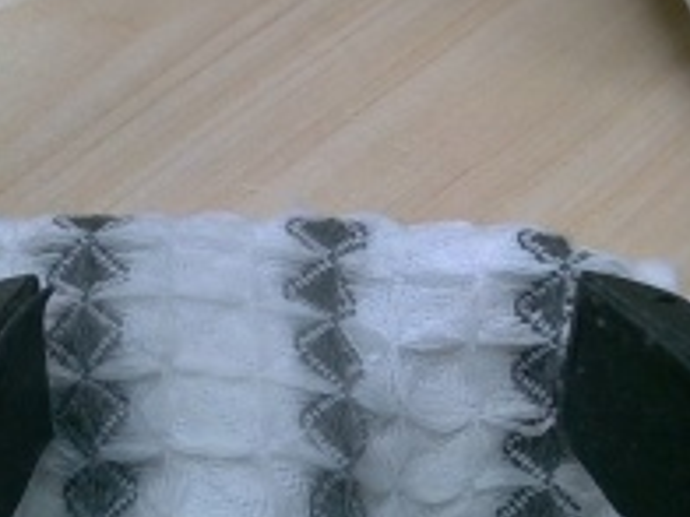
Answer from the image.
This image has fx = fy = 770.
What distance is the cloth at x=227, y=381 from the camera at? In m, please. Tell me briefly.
About 0.111 metres.
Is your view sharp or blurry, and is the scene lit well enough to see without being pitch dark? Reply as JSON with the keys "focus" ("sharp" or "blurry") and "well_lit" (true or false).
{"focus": "blurry", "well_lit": true}
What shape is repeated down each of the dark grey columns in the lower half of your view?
Diamonds
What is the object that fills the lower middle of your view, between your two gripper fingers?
A piece of cloth
